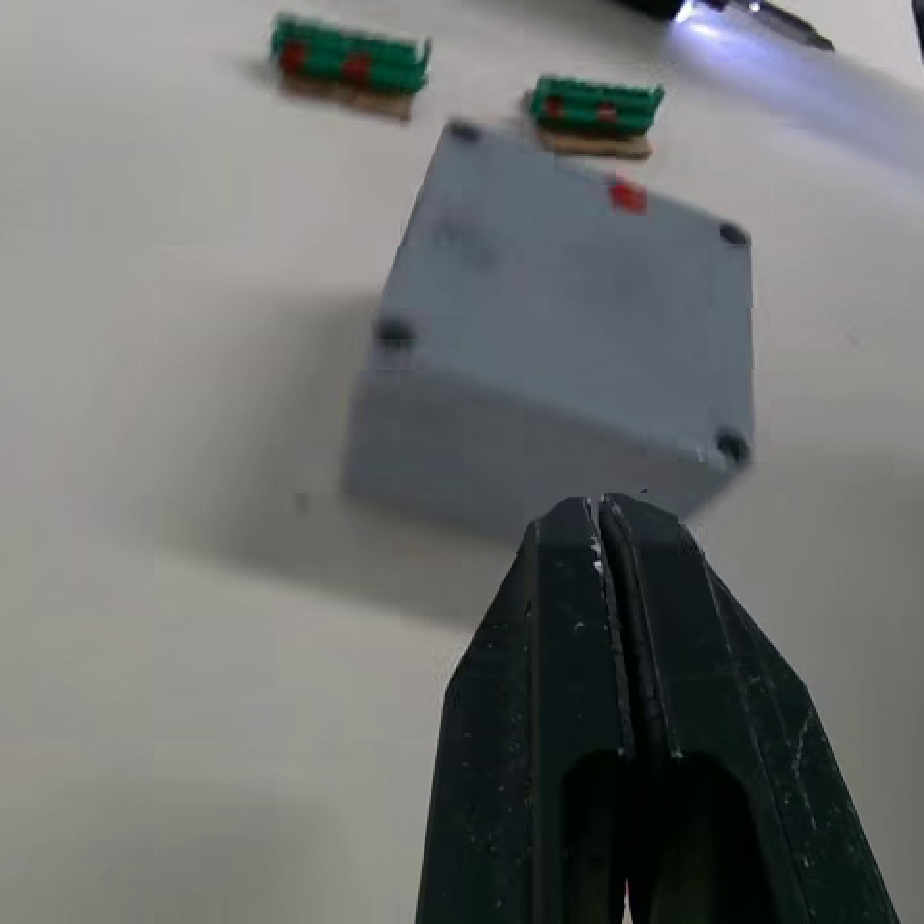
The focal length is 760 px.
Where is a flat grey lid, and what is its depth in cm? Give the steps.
Pixel: (572, 258)
Endpoints: (406, 236), (750, 345)
Size in pixels = √((750 − 406)² + (345 − 236)²) = 361 px
Actual size ≈ 6.9 cm
Depth = focal length × actual size ÷ size in pixels = 760 × 6.9 ÷ 361 = 14.5 cm
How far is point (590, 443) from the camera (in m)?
0.131
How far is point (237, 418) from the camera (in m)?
0.154
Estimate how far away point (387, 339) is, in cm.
12.1
